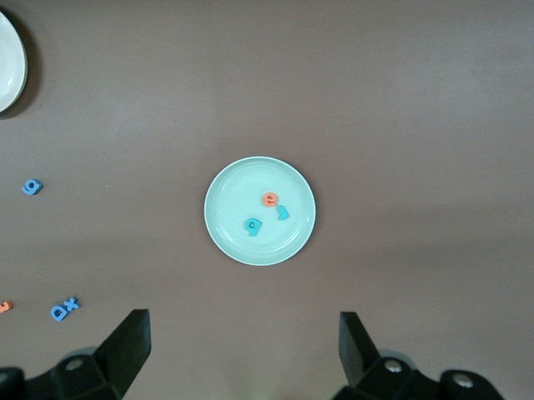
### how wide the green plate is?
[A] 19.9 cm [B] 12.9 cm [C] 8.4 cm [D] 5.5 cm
A

